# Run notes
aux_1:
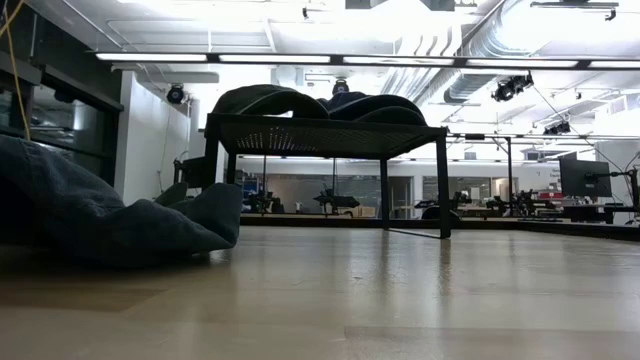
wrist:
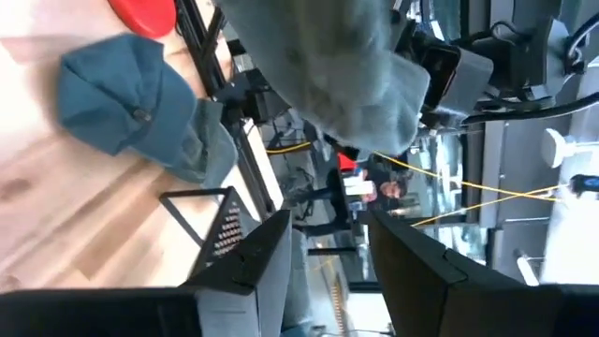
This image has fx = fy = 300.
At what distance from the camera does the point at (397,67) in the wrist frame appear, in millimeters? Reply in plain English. The camera is 175 millimetres from the point at (397,67) in the wrist frame.
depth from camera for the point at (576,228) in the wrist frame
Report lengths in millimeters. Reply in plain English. Around 3427 millimetres.
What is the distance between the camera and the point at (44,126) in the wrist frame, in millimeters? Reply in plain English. The point at (44,126) in the wrist frame sits about 379 millimetres away.
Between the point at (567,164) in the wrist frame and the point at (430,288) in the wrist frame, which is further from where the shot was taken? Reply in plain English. The point at (567,164) in the wrist frame is deeper.
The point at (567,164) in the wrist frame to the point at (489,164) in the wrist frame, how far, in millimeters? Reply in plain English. Best guess: 772 millimetres.
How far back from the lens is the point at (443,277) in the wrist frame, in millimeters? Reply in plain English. Close to 61 millimetres.
